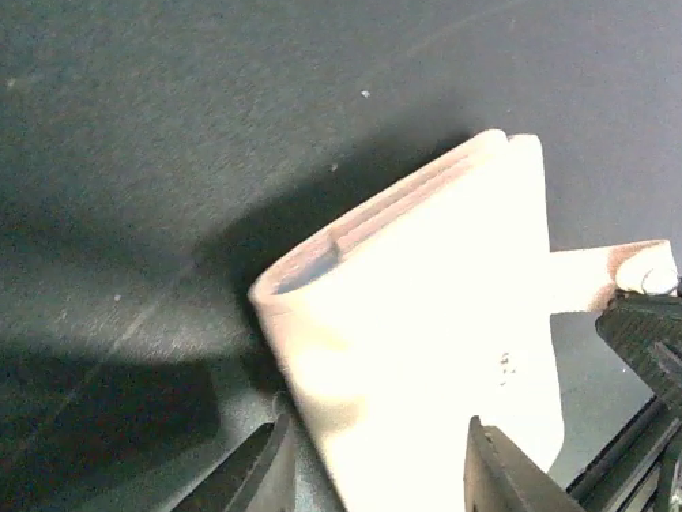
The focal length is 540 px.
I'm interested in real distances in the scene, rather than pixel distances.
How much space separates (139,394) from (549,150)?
134 millimetres

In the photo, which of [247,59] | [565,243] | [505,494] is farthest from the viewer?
[565,243]

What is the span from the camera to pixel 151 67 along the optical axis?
79 mm

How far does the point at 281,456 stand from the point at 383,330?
0.091ft

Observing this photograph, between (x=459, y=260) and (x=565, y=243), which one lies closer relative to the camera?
(x=459, y=260)

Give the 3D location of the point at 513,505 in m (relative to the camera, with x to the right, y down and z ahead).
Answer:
(0.021, 0.031, 0.064)

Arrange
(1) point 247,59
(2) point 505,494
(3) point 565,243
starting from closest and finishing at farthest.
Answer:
(2) point 505,494, (1) point 247,59, (3) point 565,243

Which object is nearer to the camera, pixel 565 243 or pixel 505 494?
pixel 505 494

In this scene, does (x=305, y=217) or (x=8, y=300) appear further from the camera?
(x=305, y=217)

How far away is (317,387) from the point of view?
0.095 meters

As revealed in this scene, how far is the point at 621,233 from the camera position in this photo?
0.707 feet

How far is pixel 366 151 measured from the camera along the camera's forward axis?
0.363ft

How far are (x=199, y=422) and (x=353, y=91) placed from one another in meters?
0.068

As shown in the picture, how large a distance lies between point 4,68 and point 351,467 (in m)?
0.086

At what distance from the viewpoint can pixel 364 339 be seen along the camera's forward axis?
9.4 centimetres

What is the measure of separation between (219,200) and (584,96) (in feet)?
0.449

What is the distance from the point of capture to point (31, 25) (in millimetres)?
69

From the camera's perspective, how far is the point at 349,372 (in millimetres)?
94

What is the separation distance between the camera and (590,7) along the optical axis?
0.164m

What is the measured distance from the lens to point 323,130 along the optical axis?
102mm

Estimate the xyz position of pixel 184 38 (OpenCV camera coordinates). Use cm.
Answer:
(-2.3, -3.2, 8.2)

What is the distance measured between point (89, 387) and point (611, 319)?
13.3cm

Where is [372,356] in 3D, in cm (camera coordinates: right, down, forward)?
(0.6, 1.8, 9.6)
